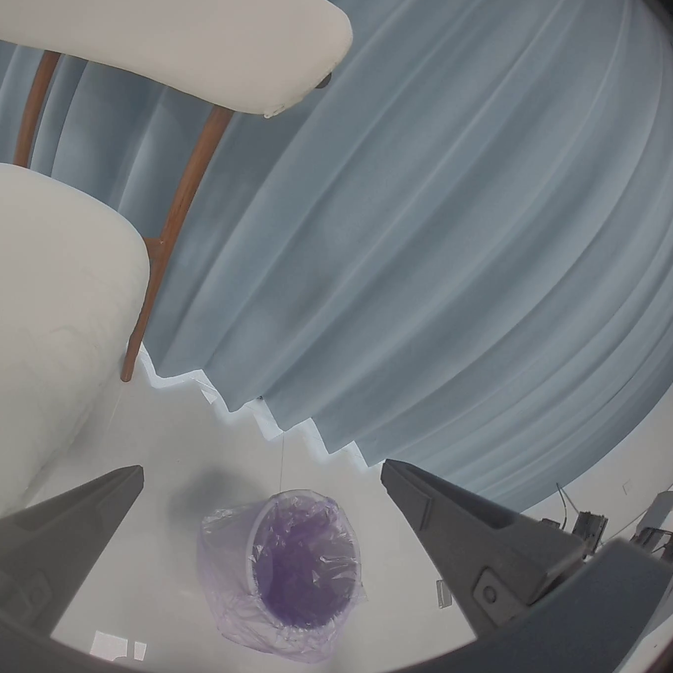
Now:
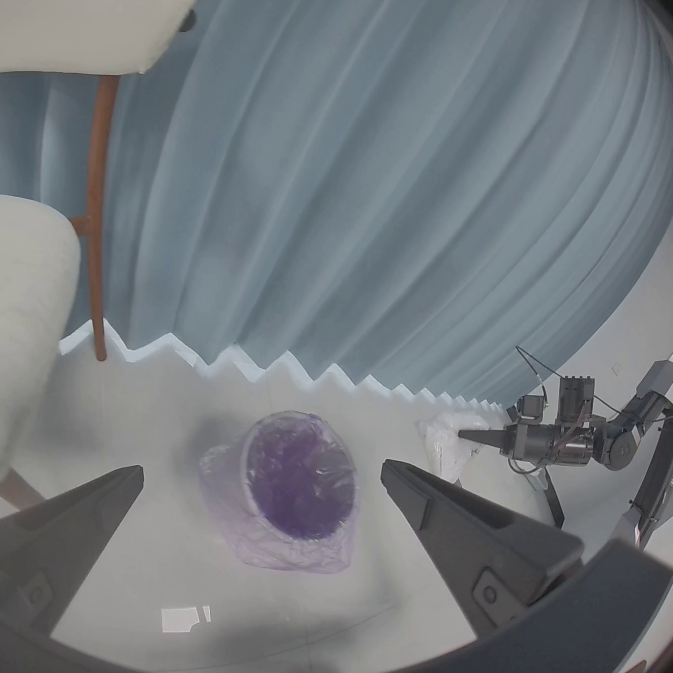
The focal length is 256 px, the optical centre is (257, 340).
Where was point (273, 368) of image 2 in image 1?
[291, 432]
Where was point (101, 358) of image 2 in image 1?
[126, 378]
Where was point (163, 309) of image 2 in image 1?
[202, 347]
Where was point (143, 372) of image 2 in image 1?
[163, 404]
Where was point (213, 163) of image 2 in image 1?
[292, 221]
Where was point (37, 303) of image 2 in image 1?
[98, 328]
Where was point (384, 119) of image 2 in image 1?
[464, 216]
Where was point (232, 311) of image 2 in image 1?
[271, 370]
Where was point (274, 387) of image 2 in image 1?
[288, 451]
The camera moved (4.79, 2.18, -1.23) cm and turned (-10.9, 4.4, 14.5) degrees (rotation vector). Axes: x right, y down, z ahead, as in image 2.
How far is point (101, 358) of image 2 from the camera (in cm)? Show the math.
Same point in image 1: (126, 378)
Lens distortion: too large to triangulate
Estimated depth ≈ 60.7 cm
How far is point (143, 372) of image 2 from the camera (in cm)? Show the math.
Same point in image 1: (163, 404)
Lens distortion: too large to triangulate
Estimated depth ≈ 64.8 cm
